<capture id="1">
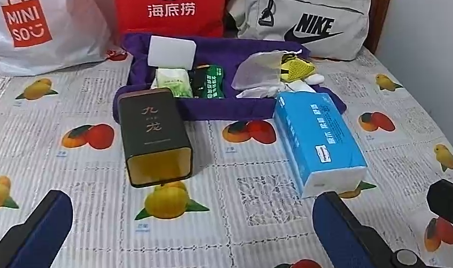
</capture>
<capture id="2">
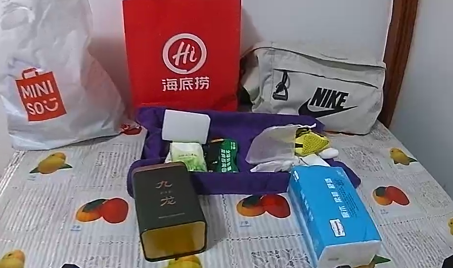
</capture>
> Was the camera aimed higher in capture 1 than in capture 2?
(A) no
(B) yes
(A) no
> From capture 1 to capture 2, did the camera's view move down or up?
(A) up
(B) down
(A) up
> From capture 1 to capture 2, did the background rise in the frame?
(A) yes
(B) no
(B) no
